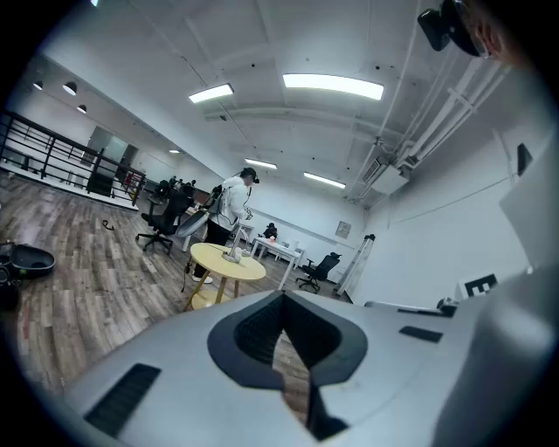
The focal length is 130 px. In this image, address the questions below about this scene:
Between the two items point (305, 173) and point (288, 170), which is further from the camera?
point (288, 170)

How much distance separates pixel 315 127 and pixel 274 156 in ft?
6.785

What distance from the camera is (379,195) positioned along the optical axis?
3538 millimetres

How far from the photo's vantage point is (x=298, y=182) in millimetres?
5303

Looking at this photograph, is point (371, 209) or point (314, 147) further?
point (371, 209)

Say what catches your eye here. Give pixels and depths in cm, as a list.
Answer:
- lamp (235, 248): 98.7 cm

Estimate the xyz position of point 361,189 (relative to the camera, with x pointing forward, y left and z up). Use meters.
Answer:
(3.773, -2.568, 1.153)

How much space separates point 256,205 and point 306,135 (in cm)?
344.6

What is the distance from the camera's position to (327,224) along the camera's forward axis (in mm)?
4714

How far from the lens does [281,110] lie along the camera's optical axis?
2366 mm

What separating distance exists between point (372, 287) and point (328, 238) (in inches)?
96.92

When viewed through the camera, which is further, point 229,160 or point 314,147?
point 229,160

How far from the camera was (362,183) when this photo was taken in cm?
342.9

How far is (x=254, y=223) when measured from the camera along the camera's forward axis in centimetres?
548.5

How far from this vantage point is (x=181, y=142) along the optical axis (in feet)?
10.097

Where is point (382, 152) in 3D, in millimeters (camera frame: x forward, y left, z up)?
(2291, -2251, 1622)

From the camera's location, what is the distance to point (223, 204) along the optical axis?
1.523m

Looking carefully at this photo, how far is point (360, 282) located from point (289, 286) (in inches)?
74.69
